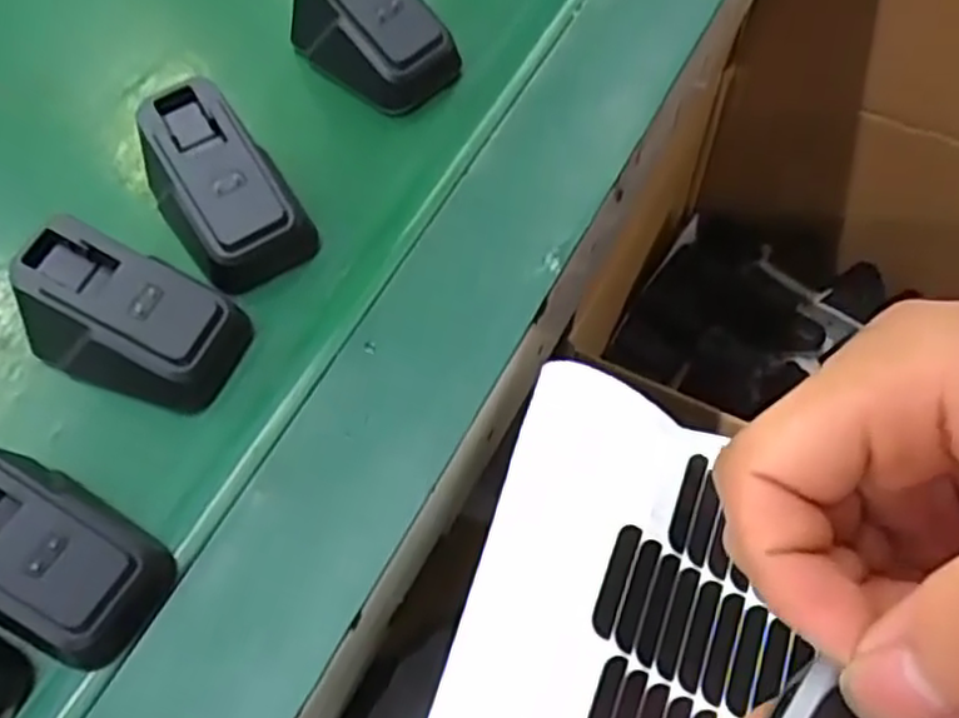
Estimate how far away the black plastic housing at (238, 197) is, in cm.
30.4
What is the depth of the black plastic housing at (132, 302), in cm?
28.1
